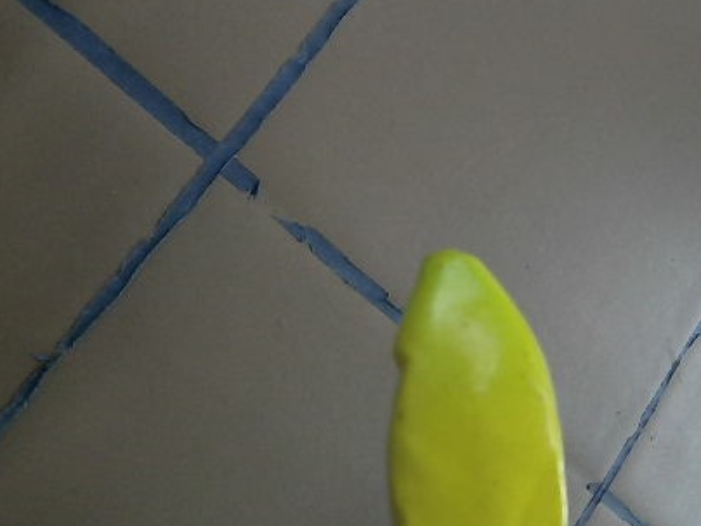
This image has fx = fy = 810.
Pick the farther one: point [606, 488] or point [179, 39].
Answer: point [606, 488]
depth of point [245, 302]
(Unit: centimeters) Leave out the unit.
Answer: 38.9
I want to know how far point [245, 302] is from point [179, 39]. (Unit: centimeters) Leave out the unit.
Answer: 12.5
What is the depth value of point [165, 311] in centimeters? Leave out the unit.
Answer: 36.9
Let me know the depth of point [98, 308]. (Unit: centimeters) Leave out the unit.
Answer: 35.2
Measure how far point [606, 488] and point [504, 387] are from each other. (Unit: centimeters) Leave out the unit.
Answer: 49.6
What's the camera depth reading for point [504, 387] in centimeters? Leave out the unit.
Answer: 14.3
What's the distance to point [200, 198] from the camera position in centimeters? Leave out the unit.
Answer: 36.3
